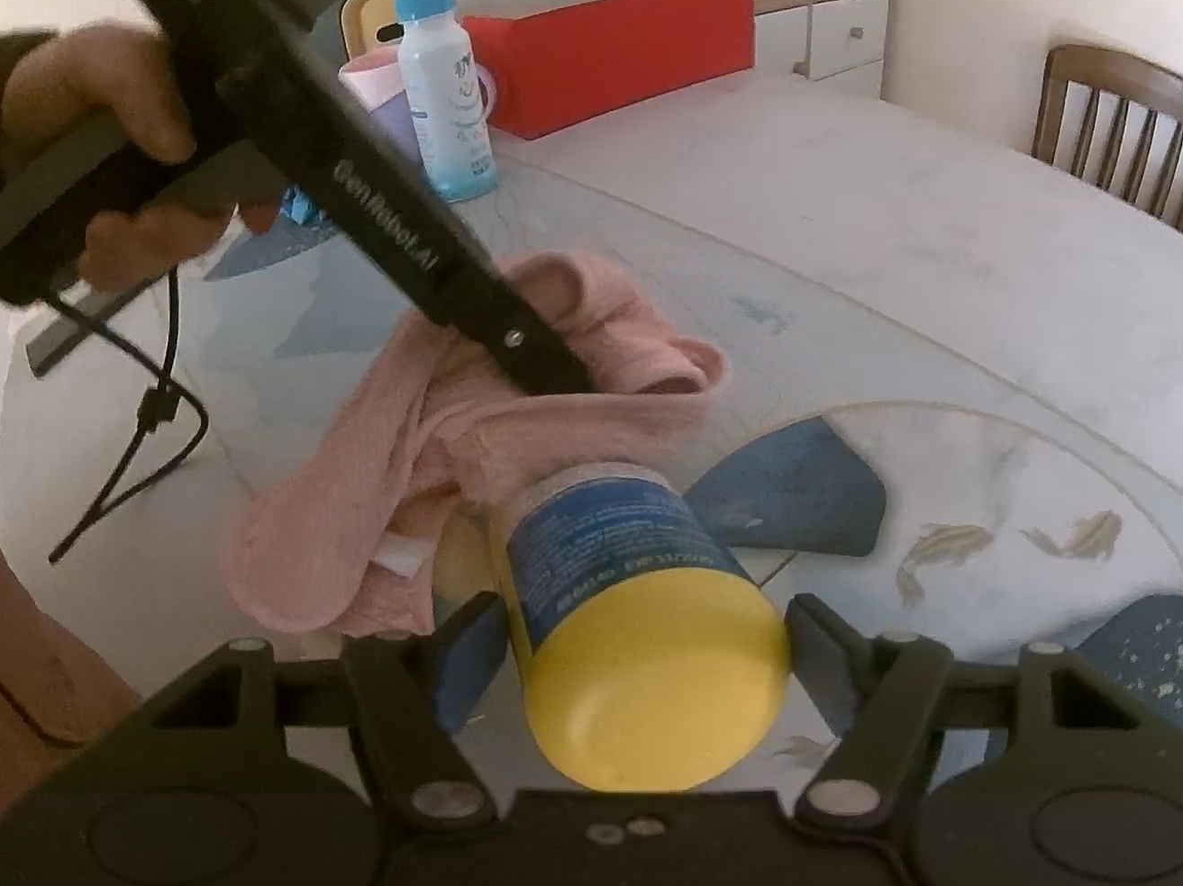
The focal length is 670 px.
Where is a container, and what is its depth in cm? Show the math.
Position in the image: (636, 601)
Edges: (513, 651), (769, 600)
Apparent span = sqrt((769 - 513)^2 + (651 - 600)^2) = 261 px
True span: about 5.0 cm
Distance from the camera = focal length * true span / apparent span = 670 * 5.0 / 261 = 12.8 cm
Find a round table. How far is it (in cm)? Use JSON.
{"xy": [1023, 304], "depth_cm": 33.4}
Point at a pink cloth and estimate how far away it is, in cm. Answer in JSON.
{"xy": [447, 448], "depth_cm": 19.3}
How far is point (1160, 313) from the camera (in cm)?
32.8
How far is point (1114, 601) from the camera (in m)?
0.212
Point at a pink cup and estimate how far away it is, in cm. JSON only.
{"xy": [375, 84], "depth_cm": 42.1}
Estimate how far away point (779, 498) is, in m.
0.257
